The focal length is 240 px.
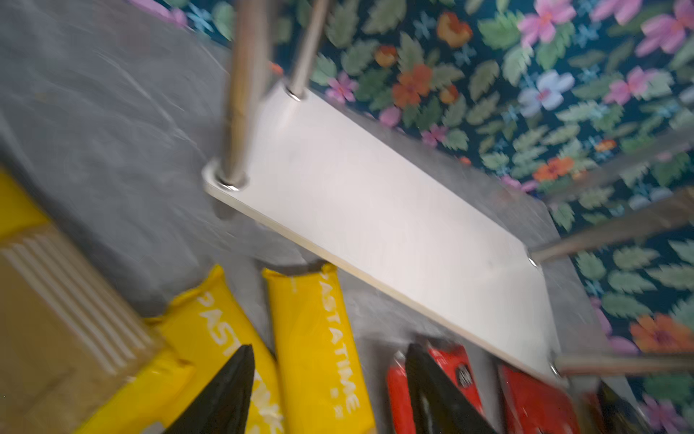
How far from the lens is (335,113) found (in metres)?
0.341

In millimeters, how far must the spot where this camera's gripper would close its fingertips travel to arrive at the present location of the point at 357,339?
209

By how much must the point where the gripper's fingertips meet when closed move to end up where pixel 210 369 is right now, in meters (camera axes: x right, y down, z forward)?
(-0.096, 0.060, 0.099)

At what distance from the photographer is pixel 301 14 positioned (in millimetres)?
385

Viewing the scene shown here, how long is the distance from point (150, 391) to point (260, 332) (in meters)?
0.094

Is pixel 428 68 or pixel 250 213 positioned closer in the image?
pixel 250 213

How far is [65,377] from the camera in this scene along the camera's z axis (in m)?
0.151

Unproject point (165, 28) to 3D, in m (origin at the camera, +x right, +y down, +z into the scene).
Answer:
(-0.248, -0.267, 0.360)

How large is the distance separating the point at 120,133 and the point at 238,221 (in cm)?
15.3

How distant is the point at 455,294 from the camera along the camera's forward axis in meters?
0.294

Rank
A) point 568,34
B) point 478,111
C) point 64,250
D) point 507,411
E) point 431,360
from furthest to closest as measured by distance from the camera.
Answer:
1. point 478,111
2. point 568,34
3. point 507,411
4. point 64,250
5. point 431,360

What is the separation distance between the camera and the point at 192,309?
0.206 metres

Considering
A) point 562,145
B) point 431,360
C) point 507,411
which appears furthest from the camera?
point 562,145

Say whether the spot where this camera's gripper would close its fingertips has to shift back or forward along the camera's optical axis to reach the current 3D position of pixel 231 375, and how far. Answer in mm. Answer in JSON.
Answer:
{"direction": "back", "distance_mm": 24}

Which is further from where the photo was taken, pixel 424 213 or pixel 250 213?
pixel 424 213

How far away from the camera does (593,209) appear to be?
2.167 ft

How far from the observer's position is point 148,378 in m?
0.166

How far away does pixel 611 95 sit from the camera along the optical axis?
1.604 ft

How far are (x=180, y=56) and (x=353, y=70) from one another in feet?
0.925

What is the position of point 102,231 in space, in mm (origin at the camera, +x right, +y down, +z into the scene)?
(-210, 10, 221)

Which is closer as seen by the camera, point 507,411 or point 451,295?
point 451,295

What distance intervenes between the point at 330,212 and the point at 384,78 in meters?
0.336

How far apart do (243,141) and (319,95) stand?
1.145ft

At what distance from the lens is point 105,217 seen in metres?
0.226

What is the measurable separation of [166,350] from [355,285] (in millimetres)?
203

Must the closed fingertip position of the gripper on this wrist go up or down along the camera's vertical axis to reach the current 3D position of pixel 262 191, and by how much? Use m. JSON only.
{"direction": "up", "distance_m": 0.077}

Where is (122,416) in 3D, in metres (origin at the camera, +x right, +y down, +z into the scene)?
(-0.136, 0.119, 0.156)
